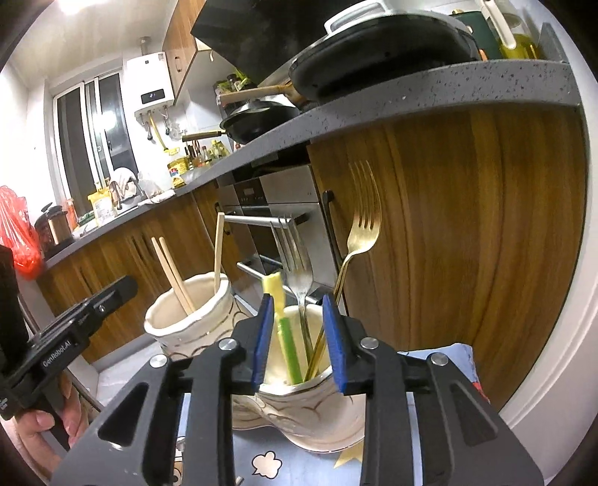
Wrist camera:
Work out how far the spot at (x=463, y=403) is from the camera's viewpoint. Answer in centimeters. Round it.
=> 5 centimeters
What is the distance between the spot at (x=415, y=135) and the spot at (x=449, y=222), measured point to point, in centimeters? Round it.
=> 12 centimeters
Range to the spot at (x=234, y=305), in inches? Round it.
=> 7 inches
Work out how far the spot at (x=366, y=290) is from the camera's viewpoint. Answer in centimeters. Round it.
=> 44 centimeters
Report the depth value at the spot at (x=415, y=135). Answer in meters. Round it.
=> 0.23 meters
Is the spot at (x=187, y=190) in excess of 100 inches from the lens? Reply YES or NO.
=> NO
